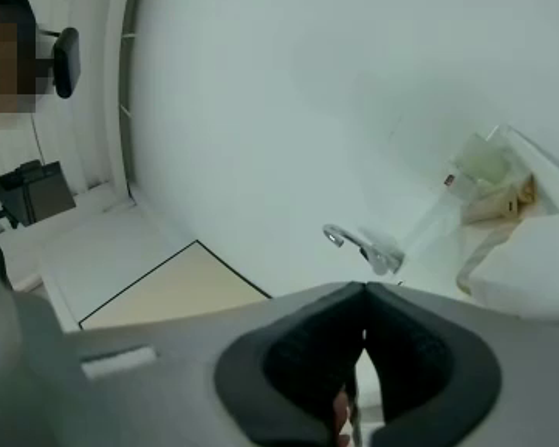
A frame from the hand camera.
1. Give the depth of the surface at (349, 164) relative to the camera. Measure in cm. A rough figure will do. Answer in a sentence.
The camera sees the surface at (349, 164) at a depth of 65 cm.
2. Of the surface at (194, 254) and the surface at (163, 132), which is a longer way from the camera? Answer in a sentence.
Between the surface at (194, 254) and the surface at (163, 132), the object deeper in the scene is the surface at (194, 254).
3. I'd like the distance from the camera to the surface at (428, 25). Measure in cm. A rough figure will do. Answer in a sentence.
Judging by eye, the surface at (428, 25) is 32 cm from the camera.
